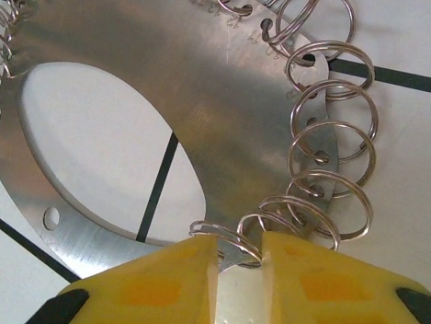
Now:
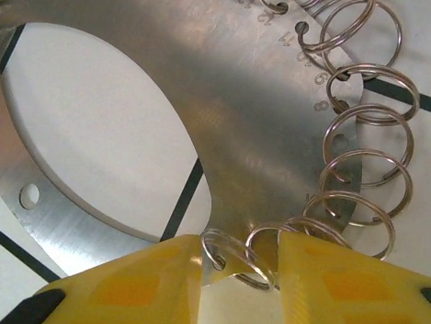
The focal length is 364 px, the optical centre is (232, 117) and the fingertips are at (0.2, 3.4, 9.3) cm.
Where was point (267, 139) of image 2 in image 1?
[248, 132]
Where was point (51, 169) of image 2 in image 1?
[67, 192]
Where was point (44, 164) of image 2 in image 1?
[62, 188]
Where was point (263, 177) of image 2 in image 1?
[248, 168]
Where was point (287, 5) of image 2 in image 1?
[251, 7]
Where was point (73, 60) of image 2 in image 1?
[75, 90]
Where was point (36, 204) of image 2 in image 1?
[57, 225]
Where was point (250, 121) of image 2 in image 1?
[231, 118]
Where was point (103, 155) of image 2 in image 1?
[108, 172]
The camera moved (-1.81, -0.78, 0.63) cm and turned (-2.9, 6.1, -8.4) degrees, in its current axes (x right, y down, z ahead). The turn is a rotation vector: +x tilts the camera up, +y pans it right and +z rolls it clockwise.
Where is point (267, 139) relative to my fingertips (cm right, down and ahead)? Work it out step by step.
Same point in image 1: (248, 132)
Lens distortion: small
Corrected for the turn = (248, 132) rotated by (2.9, -6.1, 8.4) degrees = (208, 113)
Disparity in x = 208 - 267 = -59 px
Pixels from centre = 208 - 232 = -24 px
Depth = (focal length * move right - pixels from centre * move ahead) / disparity = (364 * (-1.81) - (-24) * 0.63) / (-59) = (-658.84 - (-15.12)) / (-59) = -643.72 / (-59) = 10.9 cm
Right of the camera = (x - centre x) * depth / focal length = (267 - 232) * 10.9 / 364 = 1.0 cm
Down from the camera = (y - centre y) * depth / focal length = (139 - 117) * 10.9 / 364 = 0.7 cm
From the fingertips = (right, down, depth) - fingertips = (1.0, 0.7, 10.9) - (0.2, 3.4, 9.3) = (0.8, -2.7, 1.6) cm
Would the fingertips close on that exact spot? no
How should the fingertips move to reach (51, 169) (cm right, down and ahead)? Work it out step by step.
Same point in image 1: (67, 192)
Lens distortion: small
Corrected for the turn = (67, 192) rotated by (2.9, -6.1, 8.4) degrees = (11, 148)
Disparity in x = 11 - 51 = -40 px
Pixels from centre = 11 - 232 = -221 px
Depth = (focal length * move right - pixels from centre * move ahead) / disparity = (364 * (-1.81) - (-221) * 0.63) / (-40) = (-658.84 - (-139.23)) / (-40) = -519.61 / (-40) = 13.0 cm
Right of the camera = (x - centre x) * depth / focal length = (51 - 232) * 13.0 / 364 = -6.5 cm
Down from the camera = (y - centre y) * depth / focal length = (169 - 117) * 13.0 / 364 = 1.9 cm
From the fingertips = (right, down, depth) - fingertips = (-6.5, 1.9, 13.0) - (0.2, 3.4, 9.3) = (-6.7, -1.5, 3.7) cm
Would the fingertips close on that exact spot? no
